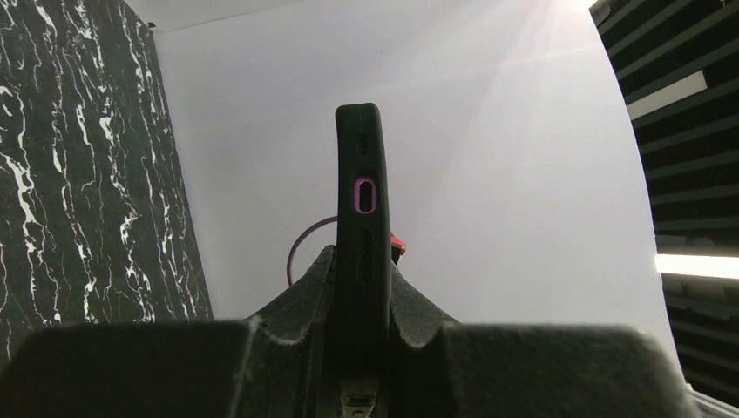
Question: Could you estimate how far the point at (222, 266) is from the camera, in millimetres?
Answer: 772 mm.

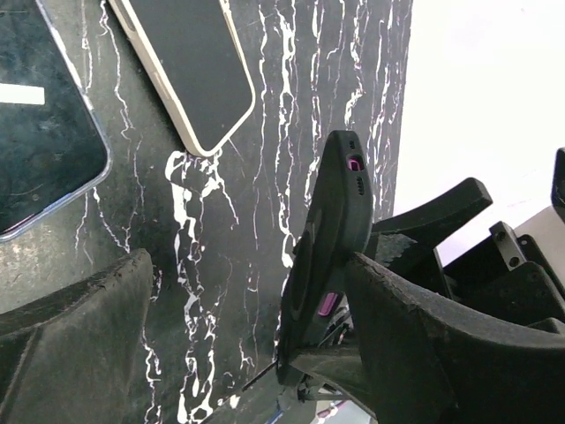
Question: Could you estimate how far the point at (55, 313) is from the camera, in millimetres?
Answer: 81 mm.

